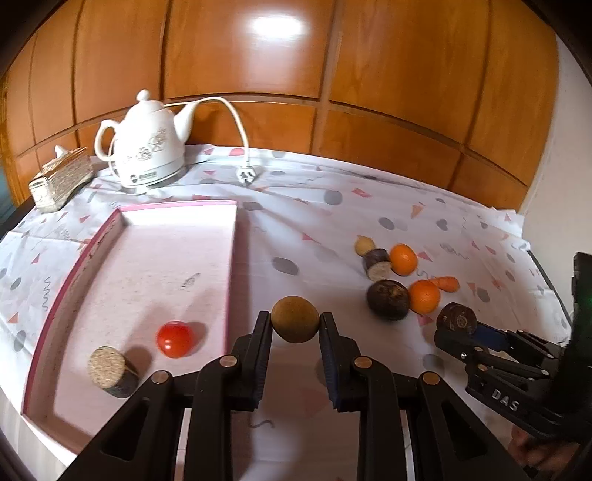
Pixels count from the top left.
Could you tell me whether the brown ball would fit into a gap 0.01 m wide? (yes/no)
No
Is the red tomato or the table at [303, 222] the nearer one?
The red tomato
